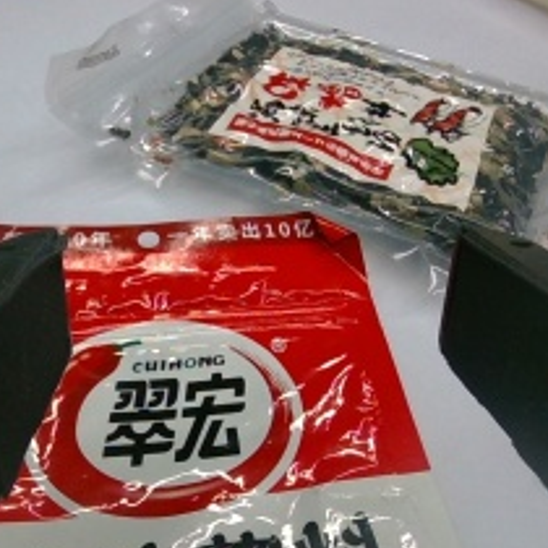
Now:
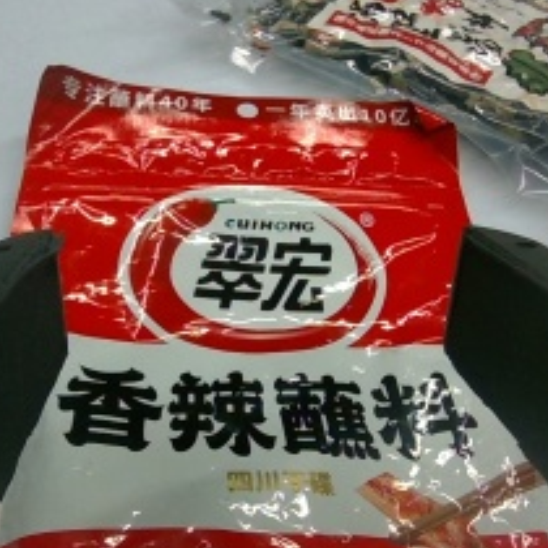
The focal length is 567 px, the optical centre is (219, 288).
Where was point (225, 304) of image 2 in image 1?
[137, 460]
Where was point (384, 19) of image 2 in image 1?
[285, 117]
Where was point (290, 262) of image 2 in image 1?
[203, 402]
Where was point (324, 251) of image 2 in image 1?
[237, 386]
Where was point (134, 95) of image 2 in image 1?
hidden
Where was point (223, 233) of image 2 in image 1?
[130, 380]
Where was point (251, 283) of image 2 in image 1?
[163, 432]
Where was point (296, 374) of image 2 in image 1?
[213, 536]
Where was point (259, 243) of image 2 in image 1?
[169, 386]
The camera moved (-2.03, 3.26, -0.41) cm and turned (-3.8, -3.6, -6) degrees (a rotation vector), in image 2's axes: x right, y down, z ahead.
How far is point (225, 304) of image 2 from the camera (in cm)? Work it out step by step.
Same point in image 1: (137, 460)
Lens distortion: small
Corrected for the turn = (137, 460) rotated by (3.8, 3.6, 6) degrees = (159, 411)
Shift in y = 411 - 304 = 107 px
Pixels from centre = 411 - 288 = 123 px
Depth = (focal length * move down - pixels from centre * move ahead) / shift = (567 * 3.26 - 123 * (-0.41)) / 107 = (1848.42 - (-50.43)) / 107 = 1898.85 / 107 = 17.7 cm
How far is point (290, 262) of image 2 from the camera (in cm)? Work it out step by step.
Same point in image 1: (203, 402)
Lens distortion: small
Corrected for the turn = (203, 402) rotated by (3.8, 3.6, 6) degrees = (229, 363)
Shift in y = 363 - 262 = 101 px
Pixels from centre = 363 - 288 = 75 px
Depth = (focal length * move down - pixels from centre * move ahead) / shift = (567 * 3.26 - 75 * (-0.41)) / 101 = (1848.42 - (-30.75)) / 101 = 1879.17 / 101 = 18.6 cm
